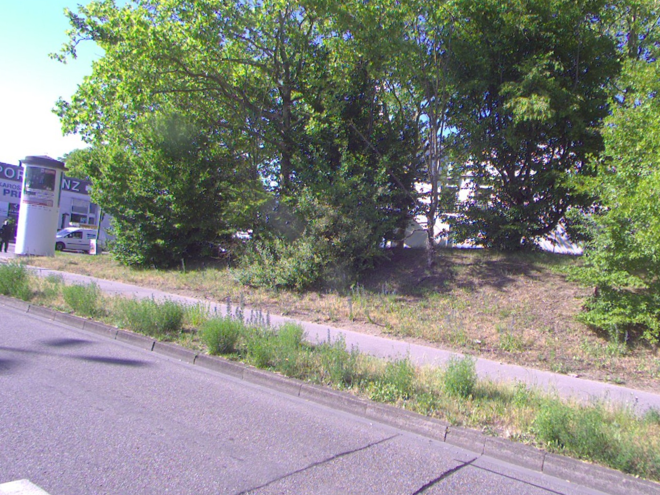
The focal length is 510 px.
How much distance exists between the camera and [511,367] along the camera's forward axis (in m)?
8.39

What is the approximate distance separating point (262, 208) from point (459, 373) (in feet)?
33.4

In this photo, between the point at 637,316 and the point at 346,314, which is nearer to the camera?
the point at 637,316

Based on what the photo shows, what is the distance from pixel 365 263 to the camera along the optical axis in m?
15.1

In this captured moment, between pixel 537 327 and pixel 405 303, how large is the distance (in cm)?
328

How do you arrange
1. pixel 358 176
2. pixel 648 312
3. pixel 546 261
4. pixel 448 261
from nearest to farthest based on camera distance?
pixel 648 312, pixel 546 261, pixel 448 261, pixel 358 176

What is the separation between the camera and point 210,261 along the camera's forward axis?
18200 millimetres

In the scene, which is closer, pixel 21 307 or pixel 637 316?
pixel 637 316

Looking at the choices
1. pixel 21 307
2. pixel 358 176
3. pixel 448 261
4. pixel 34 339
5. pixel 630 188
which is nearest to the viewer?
pixel 34 339

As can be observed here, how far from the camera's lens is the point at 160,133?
64.9 feet

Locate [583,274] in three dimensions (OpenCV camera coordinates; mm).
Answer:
(5340, 536, 10153)

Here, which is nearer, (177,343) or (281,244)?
(177,343)

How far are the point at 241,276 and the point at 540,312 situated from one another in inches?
334

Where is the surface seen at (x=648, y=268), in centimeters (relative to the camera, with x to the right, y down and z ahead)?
(676, 40, 1004)

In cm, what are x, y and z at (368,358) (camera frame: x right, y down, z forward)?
(61, 167, 790)

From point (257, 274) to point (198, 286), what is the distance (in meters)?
2.02

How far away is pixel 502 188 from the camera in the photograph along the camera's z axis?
48.9ft

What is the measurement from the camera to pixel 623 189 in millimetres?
10383

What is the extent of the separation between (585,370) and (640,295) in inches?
103

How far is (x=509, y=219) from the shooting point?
15.5 metres

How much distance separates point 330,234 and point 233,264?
430 centimetres

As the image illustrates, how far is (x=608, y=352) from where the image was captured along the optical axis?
8.73 meters

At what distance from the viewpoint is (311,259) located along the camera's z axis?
1400 centimetres
